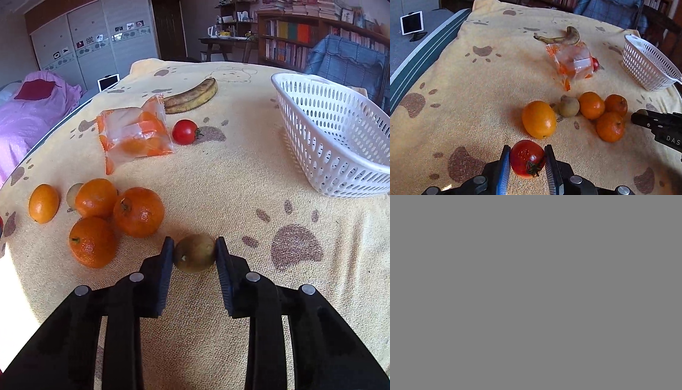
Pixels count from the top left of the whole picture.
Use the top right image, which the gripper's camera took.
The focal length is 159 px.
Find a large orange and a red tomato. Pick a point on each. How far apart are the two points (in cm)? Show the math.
Large orange: pixel (539, 120), depth ≈ 16.9 cm
Red tomato: pixel (526, 161), depth ≈ 11.0 cm
Offset across the image ≈ 2.9 cm
Depth offset = 16.9 - 11.0 = 5.9 cm
Straight-line distance = √(offset across the image² + depth offset²) = √(2.9² + 5.9²) = 6.6 cm
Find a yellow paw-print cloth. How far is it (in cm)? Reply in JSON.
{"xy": [467, 99], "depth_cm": 21.1}
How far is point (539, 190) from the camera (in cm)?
14.6
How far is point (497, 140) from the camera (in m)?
0.177
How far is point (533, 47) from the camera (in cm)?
31.8
